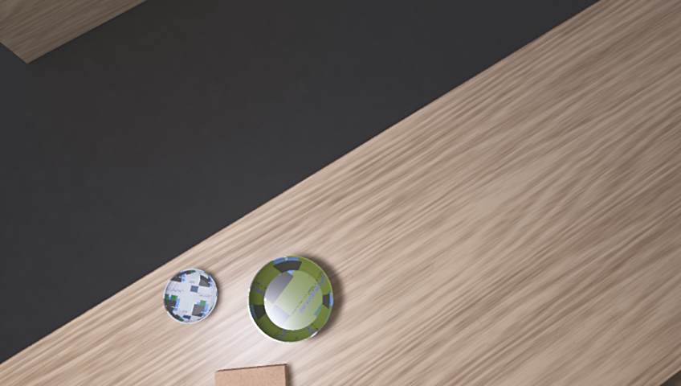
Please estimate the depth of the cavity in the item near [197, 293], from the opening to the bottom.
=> roughly 1.9 cm
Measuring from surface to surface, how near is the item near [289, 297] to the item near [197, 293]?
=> roughly 6.2 cm
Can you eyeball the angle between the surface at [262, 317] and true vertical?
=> roughly 25°
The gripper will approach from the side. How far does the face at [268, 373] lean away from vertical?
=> roughly 90°
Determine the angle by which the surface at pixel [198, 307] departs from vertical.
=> roughly 90°
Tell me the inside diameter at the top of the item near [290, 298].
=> roughly 14.1 cm
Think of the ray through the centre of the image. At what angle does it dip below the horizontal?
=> roughly 76°
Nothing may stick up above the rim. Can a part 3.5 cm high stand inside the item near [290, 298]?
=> yes
